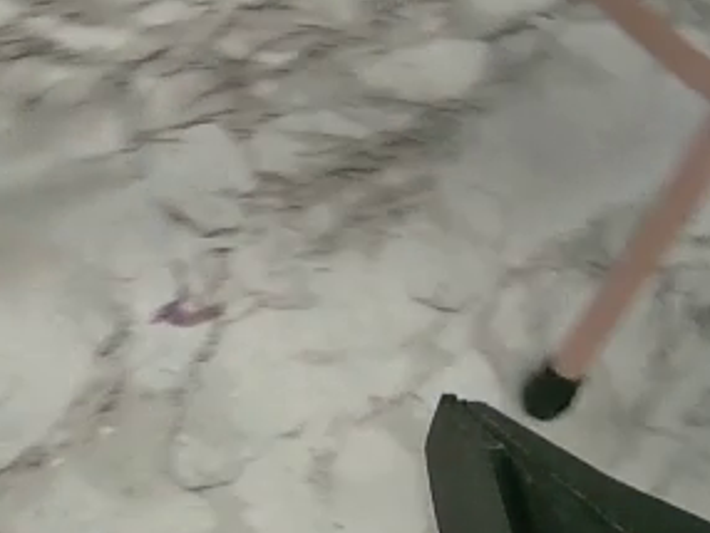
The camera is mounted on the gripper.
Query: Of the point at (522, 316) and the point at (150, 184), which one is farther from the camera?
Result: Depth comparison of the point at (150, 184) and the point at (522, 316): the farther is the point at (522, 316).
Query: How far away does the point at (649, 390) sit from the point where this was shot?
Result: The point at (649, 390) appears at a camera distance of 47.9 centimeters.
Query: Given the point at (659, 407) and the point at (122, 192), return the one closer to the camera.
Result: In the comparison between the point at (659, 407) and the point at (122, 192), the closer to the camera is the point at (122, 192).
Query: Next, the distance between the point at (649, 390) and the point at (122, 192).
Result: Going straight from the point at (649, 390) to the point at (122, 192) covers 27.5 centimeters.
Query: Tell me the distance from the viewpoint to the point at (674, 308).
Result: The range from the camera to the point at (674, 308) is 49.8 centimeters.
Query: Along the viewing direction, how far away is the point at (13, 444)?
Result: The image puts the point at (13, 444) at a depth of 29.5 centimeters.
Query: In three-dimensional space, how far apart are the point at (522, 316) and the point at (13, 444)?
Result: Measured in 3D, the distance from the point at (522, 316) to the point at (13, 444) is 23.1 centimeters.
Query: What is the Euclidean distance between the point at (674, 308) and the point at (150, 184)?
Result: Going straight from the point at (674, 308) to the point at (150, 184) covers 28.0 centimeters.
